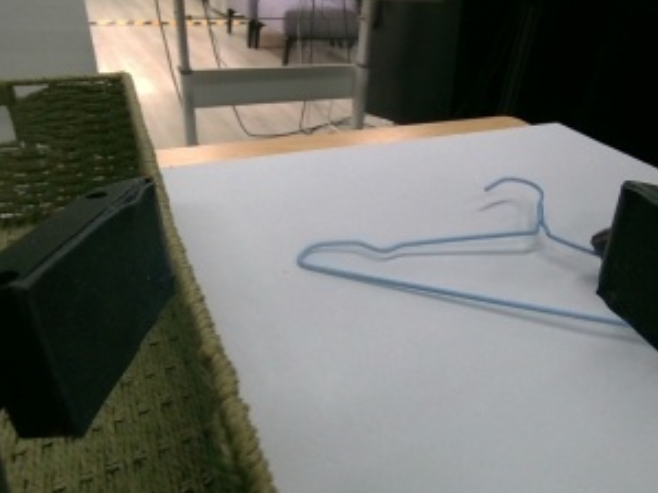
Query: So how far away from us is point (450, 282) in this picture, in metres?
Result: That's 0.380 metres.
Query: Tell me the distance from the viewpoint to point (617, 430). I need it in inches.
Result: I'd estimate 10.6 inches.
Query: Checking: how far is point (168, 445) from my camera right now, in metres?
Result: Point (168, 445) sits about 0.244 metres away.
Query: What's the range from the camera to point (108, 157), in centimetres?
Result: Depth: 41.4 centimetres.
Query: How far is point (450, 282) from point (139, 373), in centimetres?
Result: It's about 23.2 centimetres.
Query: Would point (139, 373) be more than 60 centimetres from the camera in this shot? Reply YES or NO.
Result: NO
